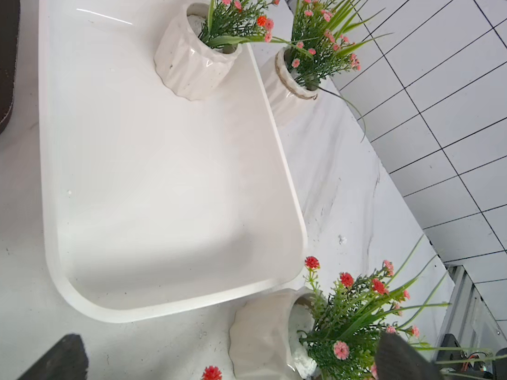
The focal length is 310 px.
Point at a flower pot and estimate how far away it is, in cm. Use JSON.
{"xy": [192, 68], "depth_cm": 37.2}
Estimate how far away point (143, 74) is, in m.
0.389
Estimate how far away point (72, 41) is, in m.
0.350
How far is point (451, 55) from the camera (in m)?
0.582
